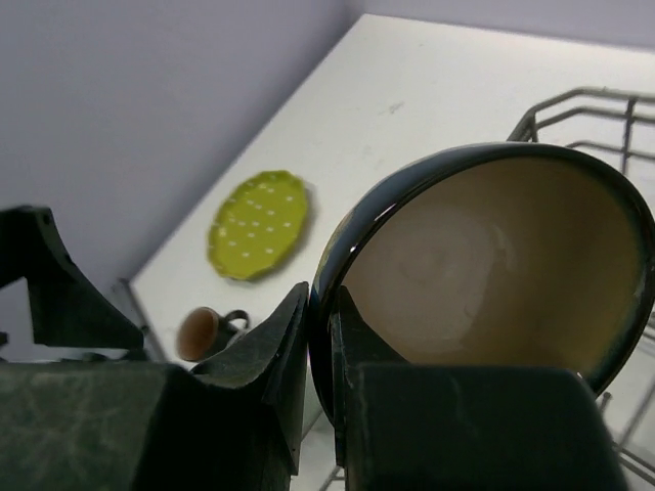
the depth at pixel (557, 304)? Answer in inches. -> 6.7 inches.
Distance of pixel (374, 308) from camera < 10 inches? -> Yes.
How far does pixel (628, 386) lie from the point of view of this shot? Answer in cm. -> It's 33.0 centimetres away.
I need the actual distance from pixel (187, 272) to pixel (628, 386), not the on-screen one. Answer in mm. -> Roughly 623 millimetres in a straight line.
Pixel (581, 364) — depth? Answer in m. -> 0.167 metres or so.
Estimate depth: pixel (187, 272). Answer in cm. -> Looks like 69.6 centimetres.
